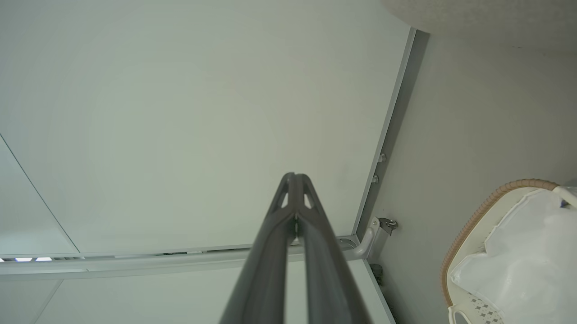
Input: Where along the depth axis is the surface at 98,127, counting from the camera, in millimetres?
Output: 600 millimetres
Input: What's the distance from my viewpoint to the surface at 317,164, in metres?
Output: 0.748 metres
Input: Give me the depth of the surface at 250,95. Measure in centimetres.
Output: 60.9 centimetres
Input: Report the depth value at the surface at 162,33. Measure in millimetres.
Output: 510 millimetres
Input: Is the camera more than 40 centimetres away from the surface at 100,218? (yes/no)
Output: Yes
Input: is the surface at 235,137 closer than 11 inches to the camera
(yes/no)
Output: No
